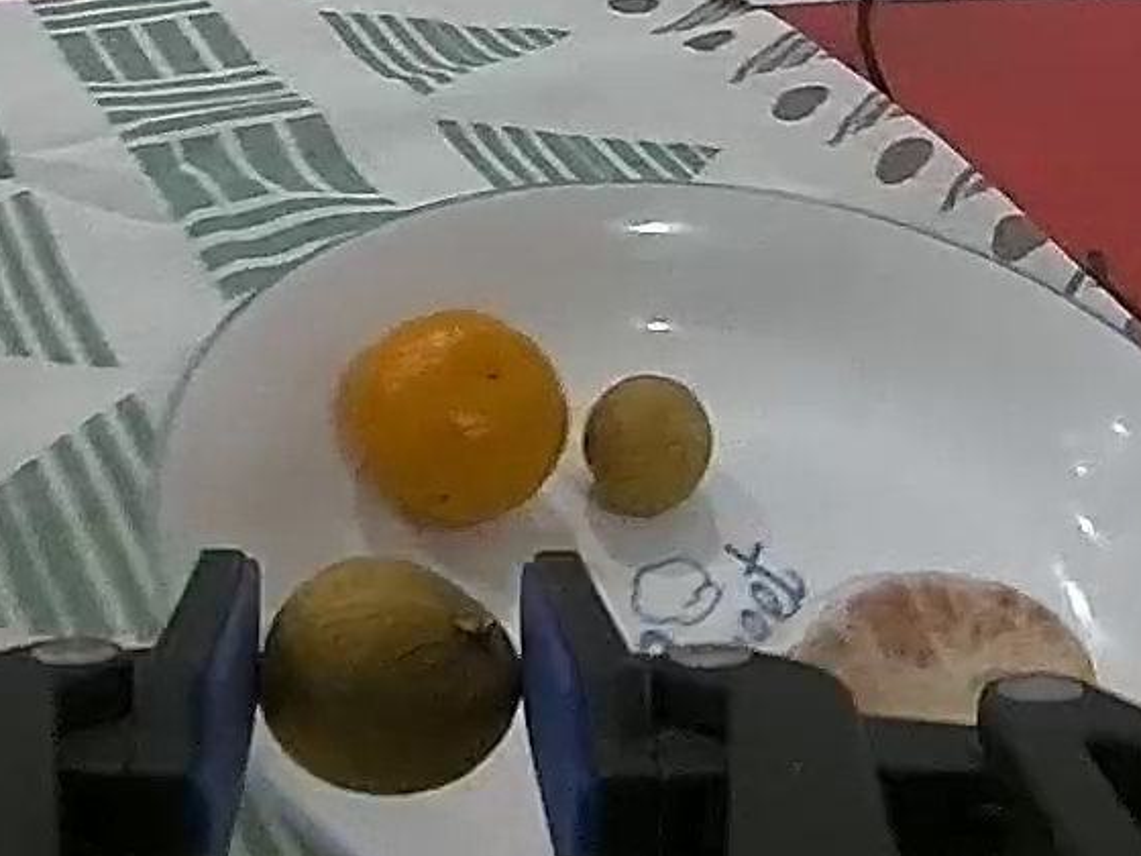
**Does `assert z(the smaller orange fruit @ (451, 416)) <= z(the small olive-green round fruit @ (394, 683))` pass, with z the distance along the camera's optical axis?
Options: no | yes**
no

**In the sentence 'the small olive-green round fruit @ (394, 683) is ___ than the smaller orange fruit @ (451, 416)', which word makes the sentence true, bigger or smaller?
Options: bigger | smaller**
smaller

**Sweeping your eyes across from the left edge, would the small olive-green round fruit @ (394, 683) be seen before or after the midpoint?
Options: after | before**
before

